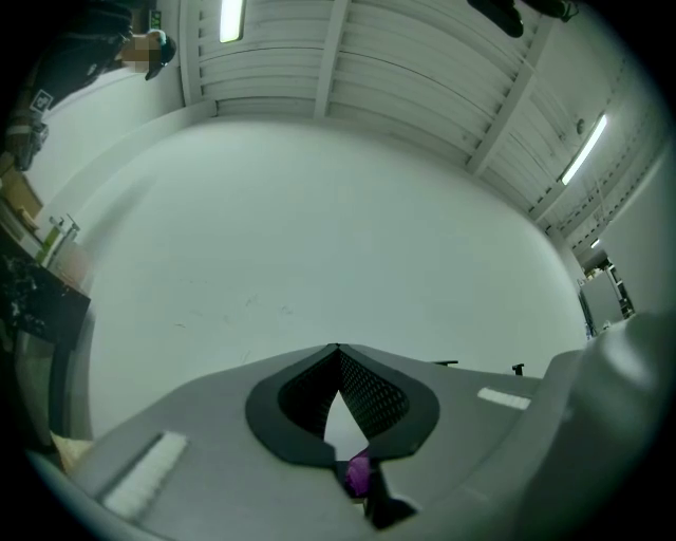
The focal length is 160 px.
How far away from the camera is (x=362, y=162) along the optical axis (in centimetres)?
70.4

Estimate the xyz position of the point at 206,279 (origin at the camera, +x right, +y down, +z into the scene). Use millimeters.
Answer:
(-276, 23, 275)

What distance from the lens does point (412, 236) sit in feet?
1.527

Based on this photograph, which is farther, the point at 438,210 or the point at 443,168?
the point at 443,168

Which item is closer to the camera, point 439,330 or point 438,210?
point 439,330

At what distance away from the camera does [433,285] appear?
0.380 metres

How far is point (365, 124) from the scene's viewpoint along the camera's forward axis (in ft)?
4.240

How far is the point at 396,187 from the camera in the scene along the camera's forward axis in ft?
2.046

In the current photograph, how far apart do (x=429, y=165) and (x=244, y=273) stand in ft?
4.419

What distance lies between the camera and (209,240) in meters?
0.322

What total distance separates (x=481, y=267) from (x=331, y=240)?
1.779 feet

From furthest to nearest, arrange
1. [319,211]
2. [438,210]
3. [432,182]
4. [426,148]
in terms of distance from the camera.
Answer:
[426,148] → [432,182] → [438,210] → [319,211]

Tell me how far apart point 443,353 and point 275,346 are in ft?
1.130

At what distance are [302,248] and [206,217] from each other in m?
0.299

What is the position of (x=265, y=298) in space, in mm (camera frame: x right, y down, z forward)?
(-141, 58, 286)

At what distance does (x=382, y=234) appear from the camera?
443 millimetres

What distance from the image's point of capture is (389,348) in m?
0.280
